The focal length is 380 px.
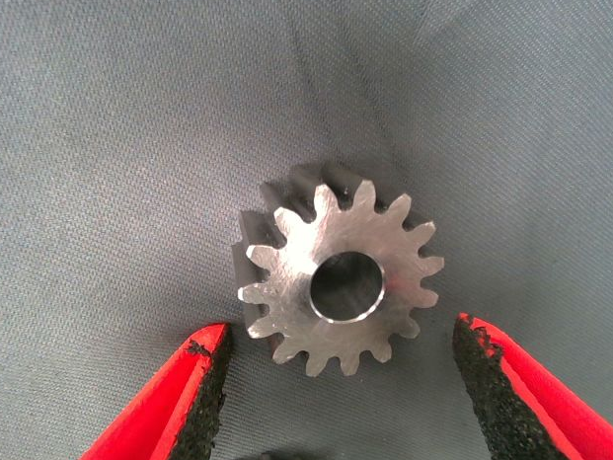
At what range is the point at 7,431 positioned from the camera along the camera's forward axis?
95 millimetres

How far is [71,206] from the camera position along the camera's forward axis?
0.084 metres

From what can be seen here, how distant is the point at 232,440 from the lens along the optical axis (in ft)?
0.365

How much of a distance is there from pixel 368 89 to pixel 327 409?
92mm

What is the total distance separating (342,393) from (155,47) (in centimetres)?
10.3

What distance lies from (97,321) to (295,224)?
59 mm

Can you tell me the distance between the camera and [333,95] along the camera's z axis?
0.294 feet

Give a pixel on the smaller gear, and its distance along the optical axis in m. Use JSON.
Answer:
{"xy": [343, 282], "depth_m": 0.082}

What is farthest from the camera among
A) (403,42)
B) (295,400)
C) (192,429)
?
(295,400)

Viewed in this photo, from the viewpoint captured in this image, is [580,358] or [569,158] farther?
[580,358]

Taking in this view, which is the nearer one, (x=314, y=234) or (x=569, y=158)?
(x=314, y=234)

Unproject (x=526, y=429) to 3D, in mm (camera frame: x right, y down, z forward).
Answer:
(38, 34, 65)

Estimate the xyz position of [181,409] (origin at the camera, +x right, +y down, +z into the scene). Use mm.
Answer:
(-22, 31, 66)

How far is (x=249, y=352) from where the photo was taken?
104 millimetres

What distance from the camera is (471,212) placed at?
0.106 m

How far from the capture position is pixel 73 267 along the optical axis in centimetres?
8.8

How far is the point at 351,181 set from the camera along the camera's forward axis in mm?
73

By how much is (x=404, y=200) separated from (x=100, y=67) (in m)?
0.068
